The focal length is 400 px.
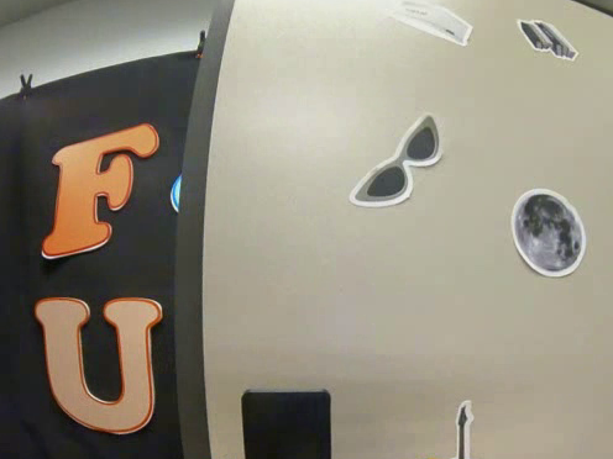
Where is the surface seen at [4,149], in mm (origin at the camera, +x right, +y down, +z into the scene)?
(-737, -269, 780)

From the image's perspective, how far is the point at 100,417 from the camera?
0.602 metres

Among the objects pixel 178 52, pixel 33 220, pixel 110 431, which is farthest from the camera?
pixel 178 52

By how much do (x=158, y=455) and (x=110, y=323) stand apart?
0.943ft

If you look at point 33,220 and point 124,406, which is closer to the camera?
point 124,406

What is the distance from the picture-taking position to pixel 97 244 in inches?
27.33

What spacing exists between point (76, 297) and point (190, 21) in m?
0.838

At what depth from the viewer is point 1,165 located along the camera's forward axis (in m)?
0.764

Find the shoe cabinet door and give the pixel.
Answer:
[440, 336]

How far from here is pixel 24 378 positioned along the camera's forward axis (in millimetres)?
624

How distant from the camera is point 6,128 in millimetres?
804

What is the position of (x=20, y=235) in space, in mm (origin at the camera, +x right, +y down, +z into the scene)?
(-608, -20, 711)

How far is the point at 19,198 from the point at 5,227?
80 mm

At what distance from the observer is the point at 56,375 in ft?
2.058

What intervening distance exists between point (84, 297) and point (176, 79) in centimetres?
55.2

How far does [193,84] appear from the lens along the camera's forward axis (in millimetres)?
800

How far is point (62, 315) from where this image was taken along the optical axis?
26.00 inches
